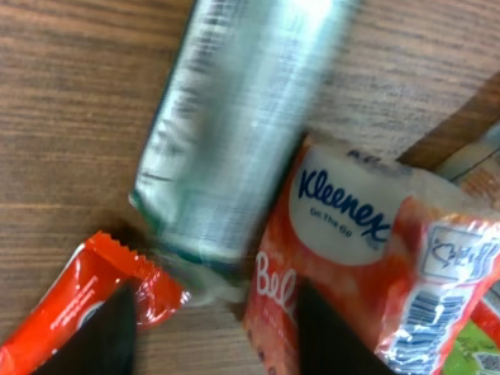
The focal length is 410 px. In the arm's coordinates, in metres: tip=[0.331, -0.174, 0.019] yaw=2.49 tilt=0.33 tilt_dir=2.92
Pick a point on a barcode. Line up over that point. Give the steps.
Barcode: pixel (436, 311)
Going straight down, the gripper lands at: (204, 275)
Gap right in the image ≈ 0.044 m
Gap up in the image ≈ 0.002 m
Image right, in the arm's axes = (cos(yaw), sin(yaw)) = (cos(2.49), sin(2.49)) = (-0.795, 0.606)
Image up, in the arm's axes = (-sin(yaw), cos(yaw)) = (-0.606, -0.795)
Move = gap right × image right + gap up × image up = 0.044 × (-0.795, 0.606) + 0.002 × (-0.606, -0.795) = (-0.036, 0.025) m
Goal = tip + move = (0.331, -0.174) + (-0.036, 0.025) = (0.295, -0.149) m
Length of the move = √((-0.036)² + 0.025²) = 0.044 m
Lined up before moving (within 0.02 m)? 0.044 ≥ 0.02, so no
